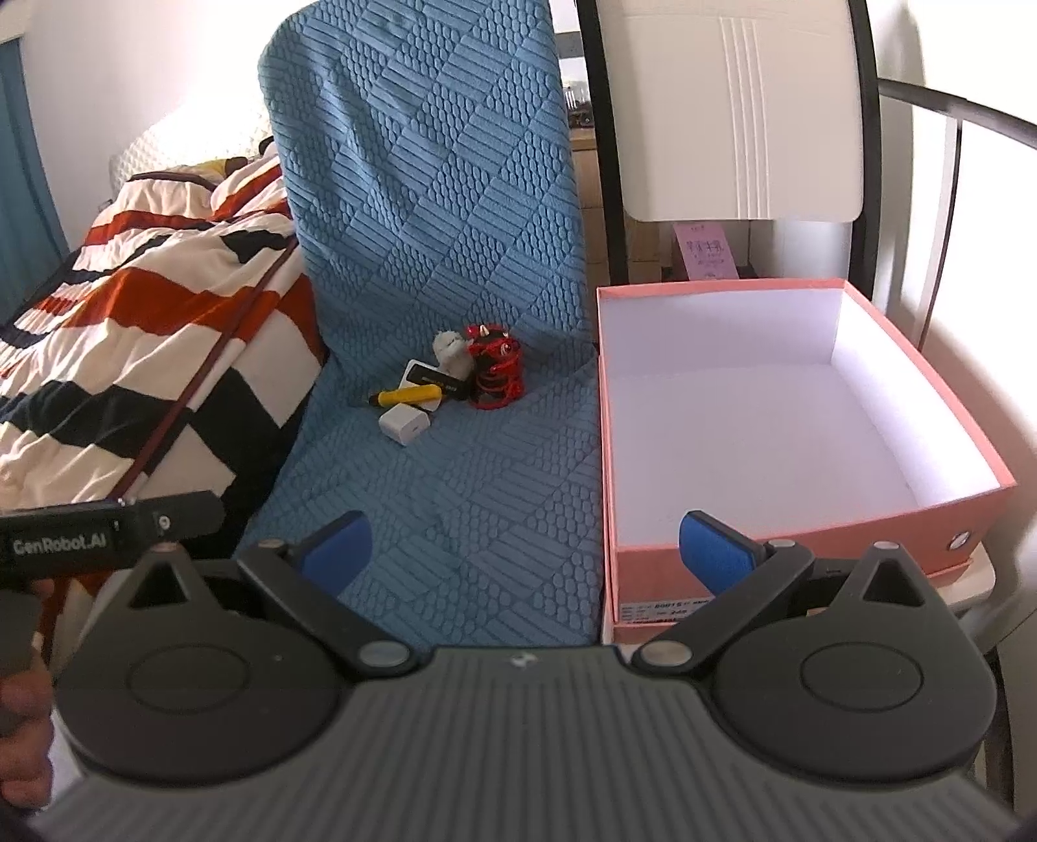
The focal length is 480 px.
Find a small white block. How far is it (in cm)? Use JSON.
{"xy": [405, 422], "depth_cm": 53.6}
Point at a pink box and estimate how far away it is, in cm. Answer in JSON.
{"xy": [776, 407], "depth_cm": 48.2}
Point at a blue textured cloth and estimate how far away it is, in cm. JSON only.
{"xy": [419, 118], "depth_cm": 45.0}
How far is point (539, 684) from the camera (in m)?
0.05
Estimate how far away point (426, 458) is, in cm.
51.8
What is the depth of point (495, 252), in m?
0.53
